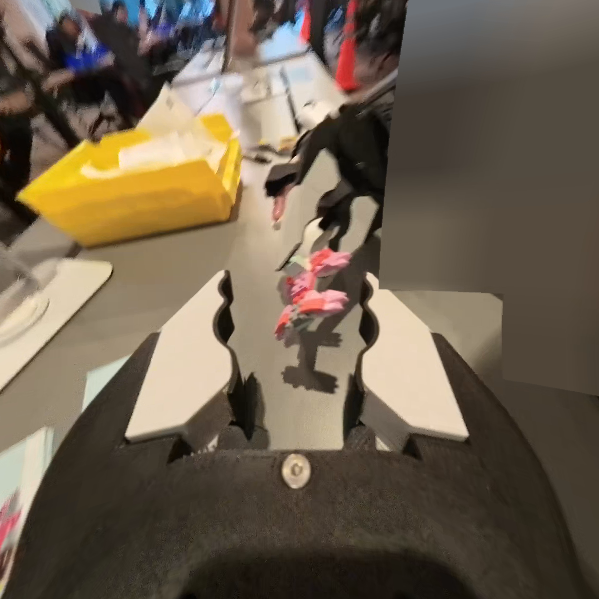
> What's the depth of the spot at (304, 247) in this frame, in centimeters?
Somewhere near 33.9 cm.
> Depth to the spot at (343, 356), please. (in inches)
About 9.4 in from the camera.
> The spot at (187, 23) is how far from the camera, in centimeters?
430.3 cm.
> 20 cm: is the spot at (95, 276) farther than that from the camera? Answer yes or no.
Yes
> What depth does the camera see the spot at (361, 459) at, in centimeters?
It's 5.2 cm away.
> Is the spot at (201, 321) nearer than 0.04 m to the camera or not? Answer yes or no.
No
